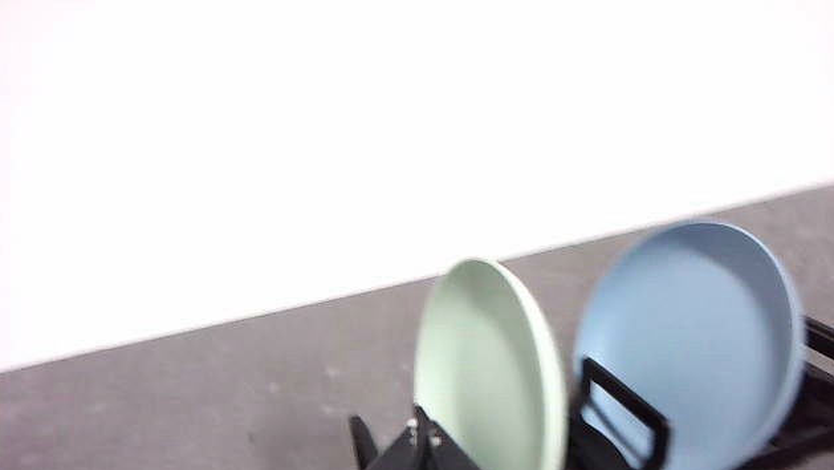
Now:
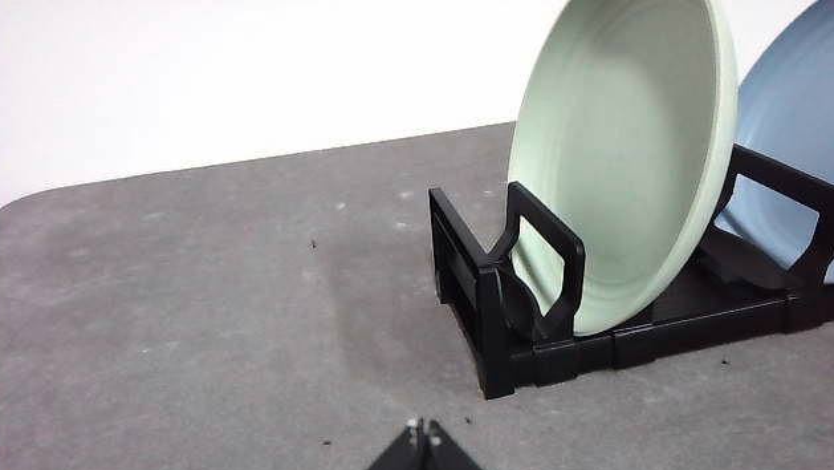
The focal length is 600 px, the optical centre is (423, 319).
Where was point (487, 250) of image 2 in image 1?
hidden
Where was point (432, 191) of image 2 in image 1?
[351, 420]
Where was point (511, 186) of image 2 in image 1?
[416, 408]
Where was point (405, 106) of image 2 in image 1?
[328, 273]
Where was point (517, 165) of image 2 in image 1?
[422, 380]
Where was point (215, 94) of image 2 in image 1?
[152, 278]
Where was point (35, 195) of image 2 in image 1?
out of view
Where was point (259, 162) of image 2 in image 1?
[195, 334]
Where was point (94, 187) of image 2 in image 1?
[36, 372]
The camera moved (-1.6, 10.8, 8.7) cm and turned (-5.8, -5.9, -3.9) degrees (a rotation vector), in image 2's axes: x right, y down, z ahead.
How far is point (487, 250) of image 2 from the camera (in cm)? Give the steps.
Same point in image 1: hidden, so can't triangulate
Depth by eye ≈ 48.1 cm
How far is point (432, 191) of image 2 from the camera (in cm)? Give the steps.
Same point in image 1: (351, 420)
Lens distortion: small
Without the rotation = (351, 420) rotated by (5.8, 5.9, 3.9) degrees = (409, 355)
Parallax in y = 355 - 191 = 164 px
Pixels from centre = 355 - 319 = 36 px
Depth = (focal length · move down - pixels from centre · move ahead) / parallax = (600 · 10.8 - 36 · 8.7) / 164 = (6480 - 313.2) / 164 = 6166.8 / 164 = 37.6 cm
